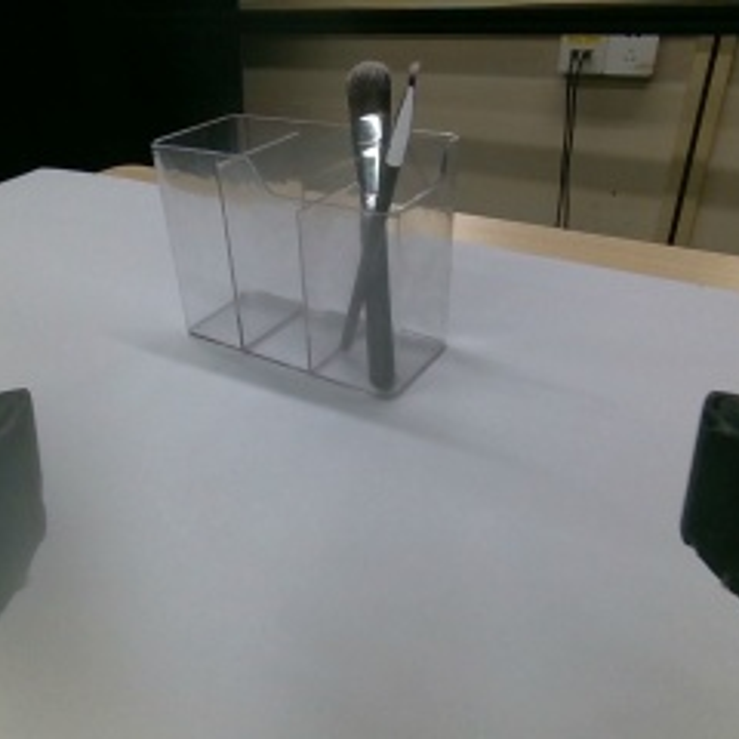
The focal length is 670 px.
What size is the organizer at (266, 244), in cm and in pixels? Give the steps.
Actual span ~ 13.2 cm
Edges: (172, 244), (448, 265)
Span in pixels = sqrt((448 - 172)**2 + (265 - 244)**2) = 277 px
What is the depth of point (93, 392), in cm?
31.5
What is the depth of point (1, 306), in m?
0.40
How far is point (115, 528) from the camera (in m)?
0.24
